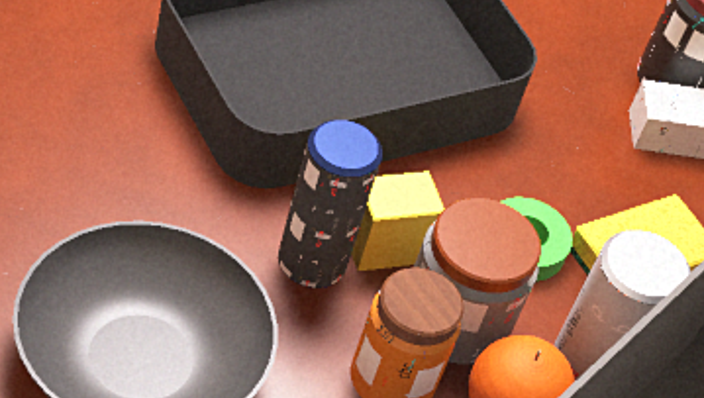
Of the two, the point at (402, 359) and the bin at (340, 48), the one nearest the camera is the point at (402, 359).
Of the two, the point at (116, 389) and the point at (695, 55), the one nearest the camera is the point at (116, 389).
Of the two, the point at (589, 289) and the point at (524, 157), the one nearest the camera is the point at (589, 289).
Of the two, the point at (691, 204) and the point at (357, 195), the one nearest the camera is the point at (357, 195).
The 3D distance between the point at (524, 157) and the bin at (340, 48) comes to 0.18 m.
